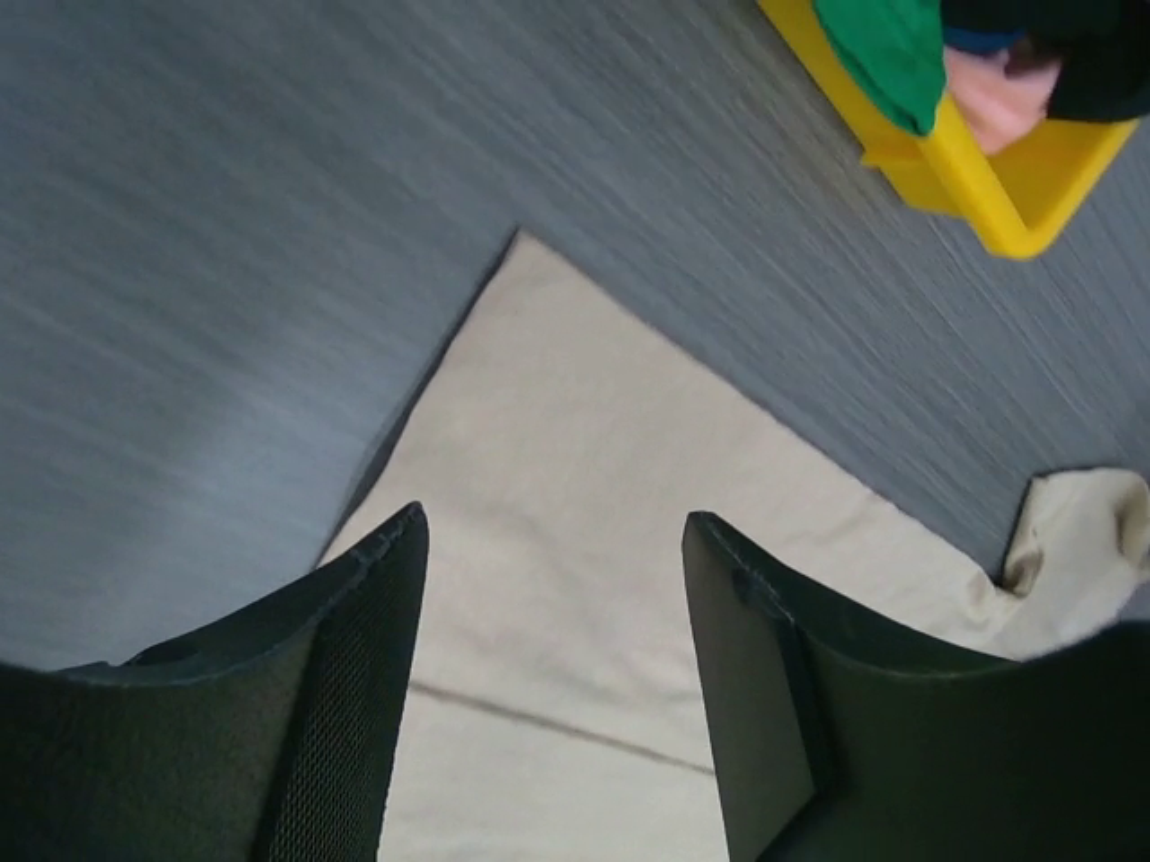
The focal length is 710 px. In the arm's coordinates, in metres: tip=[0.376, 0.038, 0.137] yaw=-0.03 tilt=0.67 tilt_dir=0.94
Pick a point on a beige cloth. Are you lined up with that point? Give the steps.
Beige cloth: pixel (565, 440)
Going straight down, the gripper lands at: (422, 379)
Gap right in the image ≈ 0.057 m
Gap up in the image ≈ -0.032 m
Image right, in the arm's axes = (cos(yaw), sin(yaw)) = (cos(-0.03), sin(-0.03)) = (1.000, -0.030)
Image up, in the arm's axes = (-sin(yaw), cos(yaw)) = (0.030, 1.000)
Move = gap right × image right + gap up × image up = 0.057 × (1.000, -0.030) + (-0.032) × (0.030, 1.000) = (0.056, -0.034) m
Goal = tip + move = (0.376, 0.038) + (0.056, -0.034) = (0.432, 0.004) m
Length of the move = √(0.056² + (-0.034)²) = 0.066 m
Lined up (within 0.02 m)? 0.066 ≥ 0.02, so no
